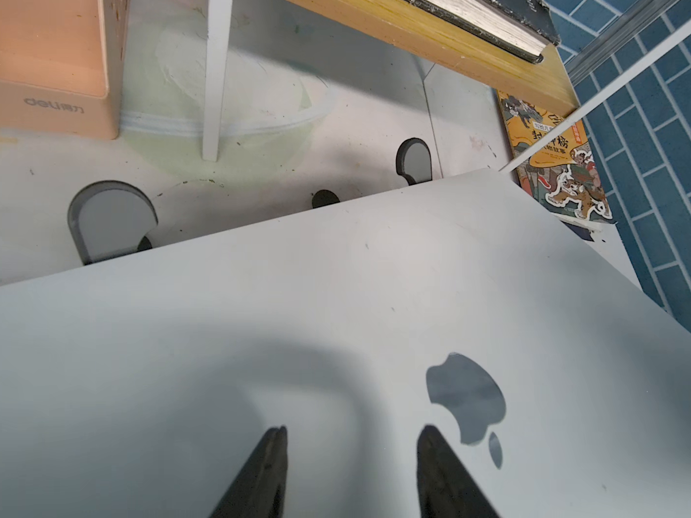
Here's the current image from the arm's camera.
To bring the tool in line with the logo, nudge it right.
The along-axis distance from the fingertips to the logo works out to 3.1 centimetres.
